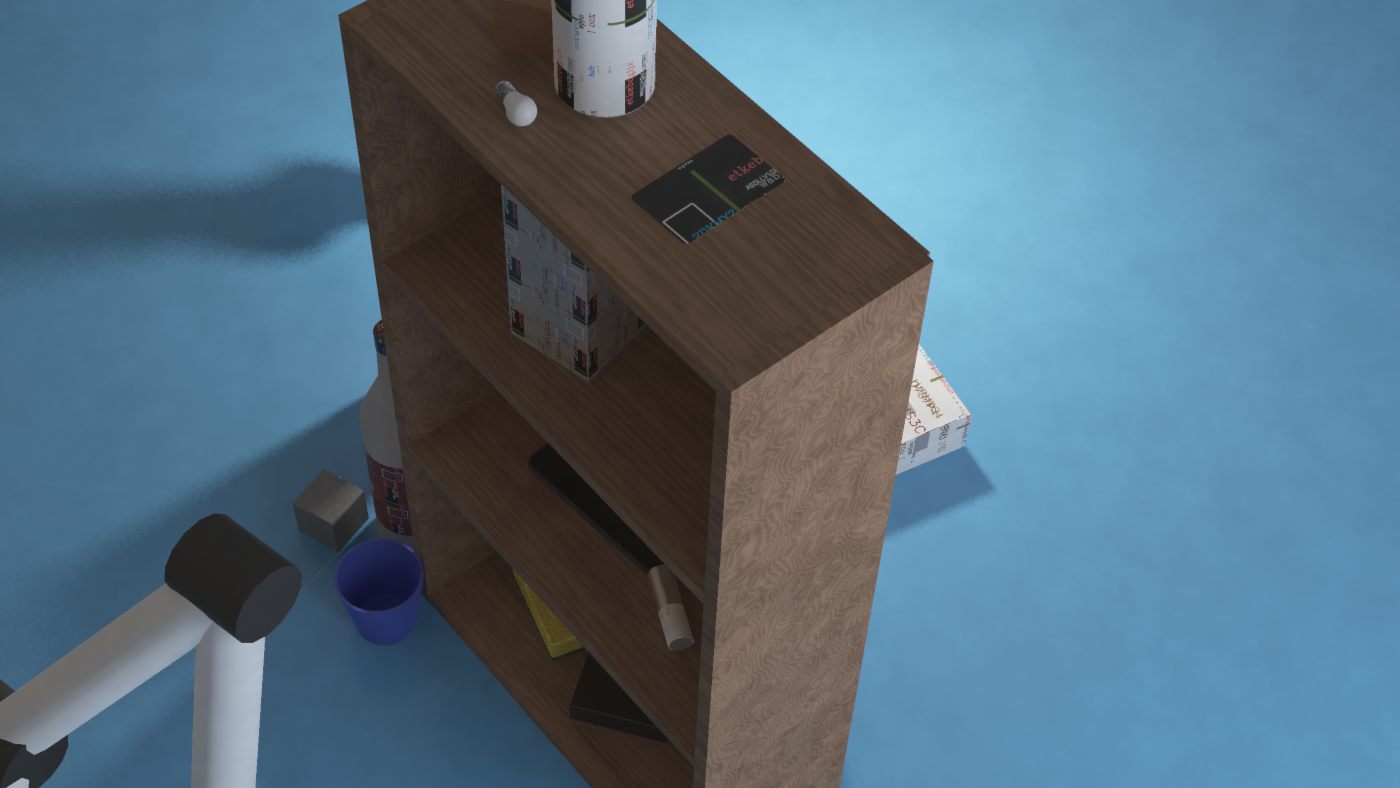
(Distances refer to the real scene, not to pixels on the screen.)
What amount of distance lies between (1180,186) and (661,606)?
0.966 metres

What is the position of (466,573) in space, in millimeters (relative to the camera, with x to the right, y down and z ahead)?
(-222, 171, 1997)

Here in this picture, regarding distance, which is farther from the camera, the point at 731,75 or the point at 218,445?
the point at 731,75

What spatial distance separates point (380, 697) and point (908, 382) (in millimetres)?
746

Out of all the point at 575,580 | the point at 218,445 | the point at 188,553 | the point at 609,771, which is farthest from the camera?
the point at 218,445

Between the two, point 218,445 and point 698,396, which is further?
point 218,445

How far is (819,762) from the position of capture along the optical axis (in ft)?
5.832

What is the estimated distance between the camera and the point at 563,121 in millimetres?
1362

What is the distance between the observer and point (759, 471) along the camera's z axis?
1327mm

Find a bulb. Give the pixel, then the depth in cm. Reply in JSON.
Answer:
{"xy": [516, 104], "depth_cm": 134.4}

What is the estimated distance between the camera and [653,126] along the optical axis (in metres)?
1.362

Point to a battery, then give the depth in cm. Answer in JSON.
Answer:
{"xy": [670, 608], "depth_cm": 167.6}

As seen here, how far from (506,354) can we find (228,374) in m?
0.691

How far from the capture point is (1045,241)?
229.4cm

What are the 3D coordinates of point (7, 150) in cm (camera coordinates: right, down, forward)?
(-76.9, -27.0, 233.1)

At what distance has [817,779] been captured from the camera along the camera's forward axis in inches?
71.01

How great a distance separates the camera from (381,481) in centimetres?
192.9

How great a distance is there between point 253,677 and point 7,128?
112.8 centimetres

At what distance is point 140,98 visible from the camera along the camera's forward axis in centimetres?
238.7
